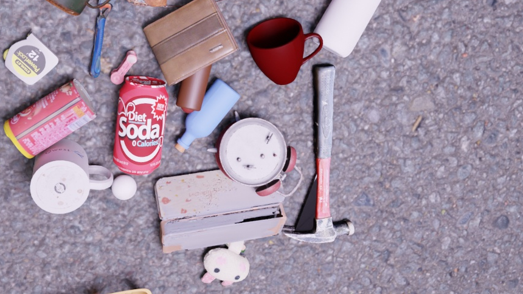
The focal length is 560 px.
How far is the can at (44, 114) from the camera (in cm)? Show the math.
Opposite edges: (12, 143), (88, 95)
Actual size: about 13.4 cm
Size in the image = sqrt((88 - 12)^2 + (143 - 95)^2) = 90 px
Depth = focal length * actual size / size in the image = 560 * 13.4 / 90 = 83.4 cm
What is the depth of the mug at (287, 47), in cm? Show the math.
Opposite edges: (250, 29), (298, 72)
Actual size: about 10.2 cm
Size in the image = sqrt((298 - 250)^2 + (72 - 29)^2) = 64 px
Depth = focal length * actual size / size in the image = 560 * 10.2 / 64 = 89.2 cm
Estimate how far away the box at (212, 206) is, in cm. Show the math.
Opposite edges: (158, 215), (284, 196)
Actual size: about 21.8 cm
Size in the image = sqrt((284 - 158)^2 + (215 - 196)^2) = 127 px
Depth = focal length * actual size / size in the image = 560 * 21.8 / 127 = 96.1 cm
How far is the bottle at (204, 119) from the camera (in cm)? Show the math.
Opposite edges: (229, 86), (179, 150)
Actual size: about 13.2 cm
Size in the image = sqrt((229 - 179)^2 + (150 - 86)^2) = 81 px
Depth = focal length * actual size / size in the image = 560 * 13.2 / 81 = 91.3 cm
